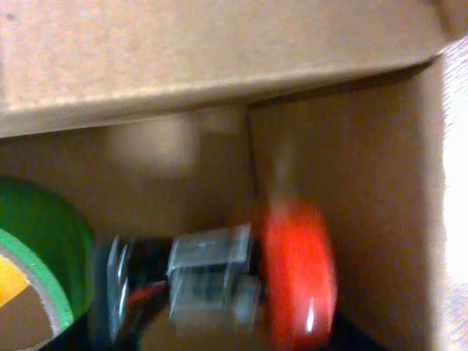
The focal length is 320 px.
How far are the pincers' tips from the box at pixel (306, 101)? I estimate 2.4 inches.
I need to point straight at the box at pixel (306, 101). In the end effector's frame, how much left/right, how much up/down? It's 1.0 inches right and 2.0 inches up in the gripper's frame.
